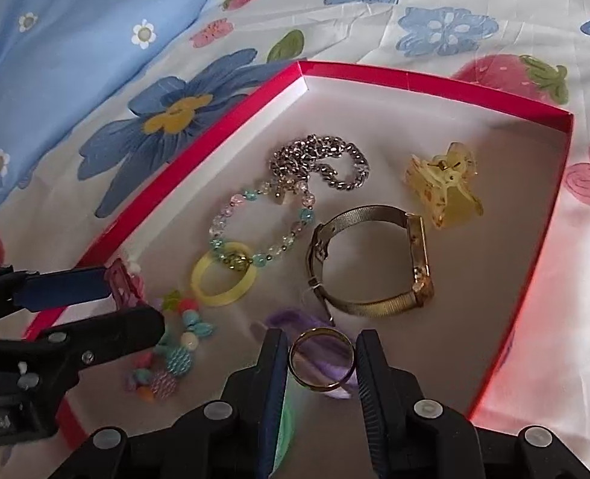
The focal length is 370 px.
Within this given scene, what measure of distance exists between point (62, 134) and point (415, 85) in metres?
0.525

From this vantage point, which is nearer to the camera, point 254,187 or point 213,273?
point 213,273

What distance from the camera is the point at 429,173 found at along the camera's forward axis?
167 mm

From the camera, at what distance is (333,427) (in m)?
0.130

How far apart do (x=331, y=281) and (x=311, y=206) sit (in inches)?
2.01

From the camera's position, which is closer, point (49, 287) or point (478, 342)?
point (478, 342)

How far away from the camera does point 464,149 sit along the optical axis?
16.3 centimetres

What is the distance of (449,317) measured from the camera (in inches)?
5.62

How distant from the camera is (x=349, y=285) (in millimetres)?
169

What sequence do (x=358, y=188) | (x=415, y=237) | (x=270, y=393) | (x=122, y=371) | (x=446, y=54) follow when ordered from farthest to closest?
(x=446, y=54) → (x=358, y=188) → (x=122, y=371) → (x=415, y=237) → (x=270, y=393)

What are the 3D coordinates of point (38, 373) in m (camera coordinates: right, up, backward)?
(-0.083, -0.042, -0.092)

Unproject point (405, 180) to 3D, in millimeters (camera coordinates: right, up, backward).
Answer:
(62, 33, -199)

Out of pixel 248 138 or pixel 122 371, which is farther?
pixel 248 138

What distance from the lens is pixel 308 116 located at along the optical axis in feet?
0.870

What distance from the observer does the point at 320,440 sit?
0.419 feet

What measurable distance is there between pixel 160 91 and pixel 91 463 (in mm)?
485

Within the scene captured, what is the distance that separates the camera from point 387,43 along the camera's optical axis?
0.359 metres

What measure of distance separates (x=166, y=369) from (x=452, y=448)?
0.140m

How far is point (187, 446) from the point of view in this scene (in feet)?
0.220

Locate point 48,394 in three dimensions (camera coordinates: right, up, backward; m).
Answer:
(-0.075, -0.046, -0.086)

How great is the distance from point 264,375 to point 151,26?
2.093 ft

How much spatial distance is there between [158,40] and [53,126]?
0.753ft

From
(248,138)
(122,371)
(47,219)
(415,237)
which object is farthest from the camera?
(47,219)
